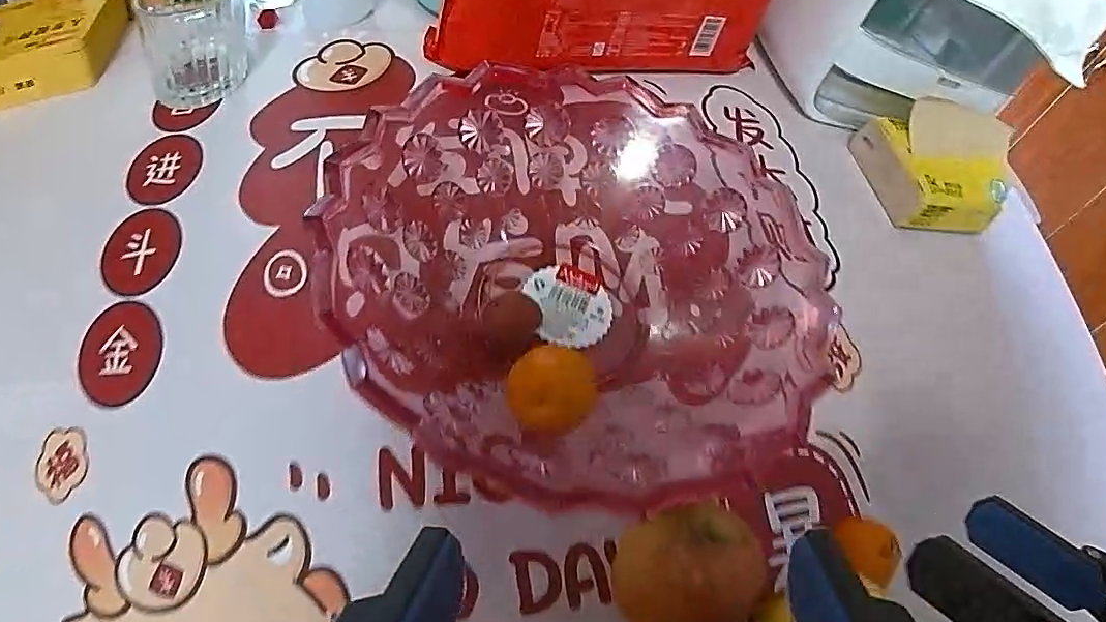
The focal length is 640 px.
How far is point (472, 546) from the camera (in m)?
0.290
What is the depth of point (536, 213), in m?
0.386
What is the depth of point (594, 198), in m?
0.395
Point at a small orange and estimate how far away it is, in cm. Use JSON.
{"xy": [549, 381], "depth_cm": 27.9}
